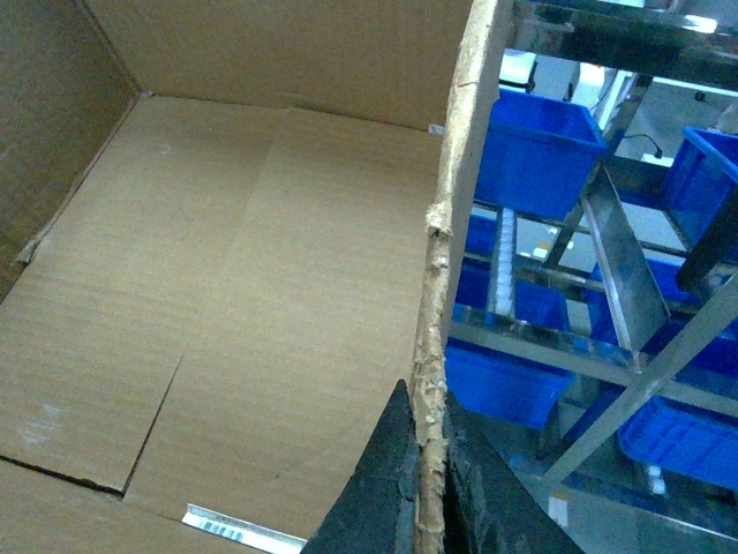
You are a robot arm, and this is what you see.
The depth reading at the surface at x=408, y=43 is 11.0 inches.
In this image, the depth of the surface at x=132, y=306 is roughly 11.9 inches.
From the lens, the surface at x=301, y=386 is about 10.7 inches away.
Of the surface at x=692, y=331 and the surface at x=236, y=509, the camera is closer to the surface at x=236, y=509.
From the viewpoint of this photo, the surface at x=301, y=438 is 10.2 inches away.
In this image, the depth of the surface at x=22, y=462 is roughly 10.2 inches.
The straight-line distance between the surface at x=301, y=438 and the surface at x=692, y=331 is 21.4 inches.
